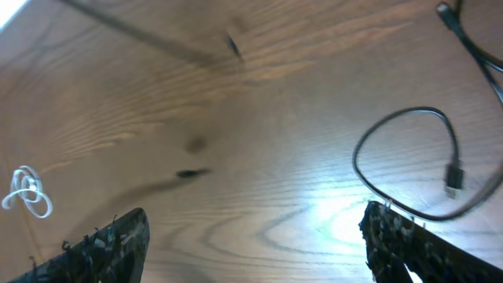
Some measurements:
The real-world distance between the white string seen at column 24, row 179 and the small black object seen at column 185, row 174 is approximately fifty-four centimetres.
